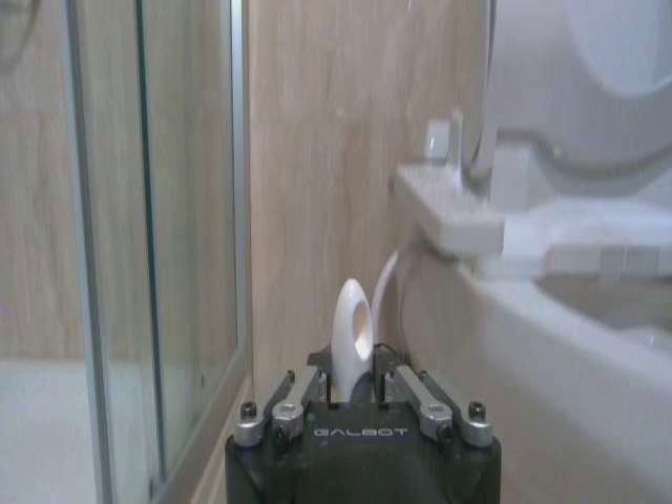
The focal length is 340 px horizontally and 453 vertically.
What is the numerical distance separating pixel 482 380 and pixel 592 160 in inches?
11.67

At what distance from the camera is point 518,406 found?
352mm

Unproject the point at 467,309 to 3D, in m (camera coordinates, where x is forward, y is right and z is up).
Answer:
(0.443, 0.168, -0.054)

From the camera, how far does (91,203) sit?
369mm

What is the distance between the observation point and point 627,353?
0.274 m

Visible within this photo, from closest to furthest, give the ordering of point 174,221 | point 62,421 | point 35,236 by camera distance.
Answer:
1. point 174,221
2. point 62,421
3. point 35,236

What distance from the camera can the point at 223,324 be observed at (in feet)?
2.500

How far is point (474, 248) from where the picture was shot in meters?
0.326

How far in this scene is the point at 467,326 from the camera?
1.452 feet

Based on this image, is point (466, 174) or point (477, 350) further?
point (466, 174)

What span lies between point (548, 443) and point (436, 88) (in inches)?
23.80

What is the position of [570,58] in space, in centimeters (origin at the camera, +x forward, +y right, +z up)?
(44.1, 30.3, 19.1)

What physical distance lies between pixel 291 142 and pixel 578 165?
1.749 feet

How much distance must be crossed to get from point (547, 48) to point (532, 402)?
0.336m

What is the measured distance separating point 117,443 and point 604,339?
20.68 inches

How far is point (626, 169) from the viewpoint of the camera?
487mm

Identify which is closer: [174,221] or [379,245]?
[174,221]

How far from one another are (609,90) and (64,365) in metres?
1.153

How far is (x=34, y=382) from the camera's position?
0.763 metres

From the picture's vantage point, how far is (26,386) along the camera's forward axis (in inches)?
29.36

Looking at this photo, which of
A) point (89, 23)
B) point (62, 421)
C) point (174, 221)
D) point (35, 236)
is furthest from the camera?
point (35, 236)

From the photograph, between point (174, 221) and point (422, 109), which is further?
point (422, 109)

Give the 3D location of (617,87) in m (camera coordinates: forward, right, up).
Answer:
(0.454, 0.375, 0.167)
